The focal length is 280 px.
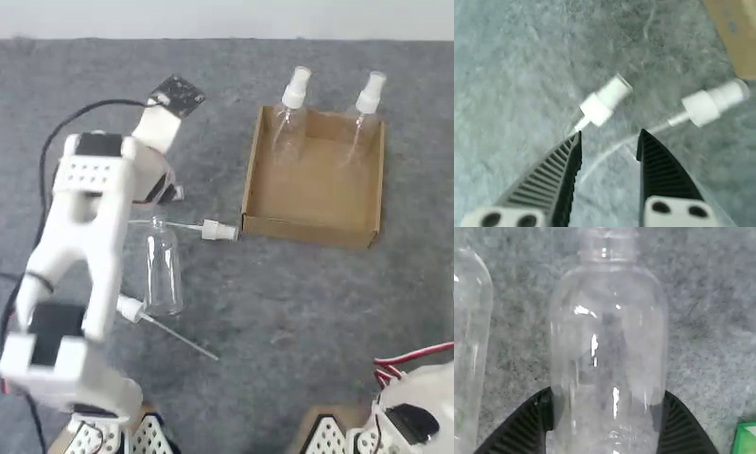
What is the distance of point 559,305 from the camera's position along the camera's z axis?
12.8 cm

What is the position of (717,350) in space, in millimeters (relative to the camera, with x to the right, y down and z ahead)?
(62, 6, 161)

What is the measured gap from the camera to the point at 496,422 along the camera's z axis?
0.481ft

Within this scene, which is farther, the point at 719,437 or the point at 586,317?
the point at 719,437

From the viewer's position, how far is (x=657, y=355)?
14.5 cm

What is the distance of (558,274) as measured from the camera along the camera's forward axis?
0.431 feet

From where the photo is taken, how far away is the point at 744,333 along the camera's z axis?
0.16 m

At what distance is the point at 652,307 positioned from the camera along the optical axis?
0.14 meters

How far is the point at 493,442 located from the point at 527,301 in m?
0.07

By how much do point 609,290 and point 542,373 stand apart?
0.05 m

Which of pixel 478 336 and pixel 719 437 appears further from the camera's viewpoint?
pixel 719 437

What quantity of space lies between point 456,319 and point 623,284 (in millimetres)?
77

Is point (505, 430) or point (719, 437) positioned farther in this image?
point (719, 437)

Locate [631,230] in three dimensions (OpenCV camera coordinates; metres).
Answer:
(0.012, -0.050, 0.132)

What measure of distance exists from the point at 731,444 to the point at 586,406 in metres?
0.11

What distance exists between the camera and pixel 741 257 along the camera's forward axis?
14.8 centimetres

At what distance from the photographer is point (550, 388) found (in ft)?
0.44

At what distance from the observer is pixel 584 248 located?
0.13m

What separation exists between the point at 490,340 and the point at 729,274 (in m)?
0.12

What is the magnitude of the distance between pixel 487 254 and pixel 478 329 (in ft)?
0.11

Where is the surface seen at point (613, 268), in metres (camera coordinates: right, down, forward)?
(0.004, -0.032, 0.127)
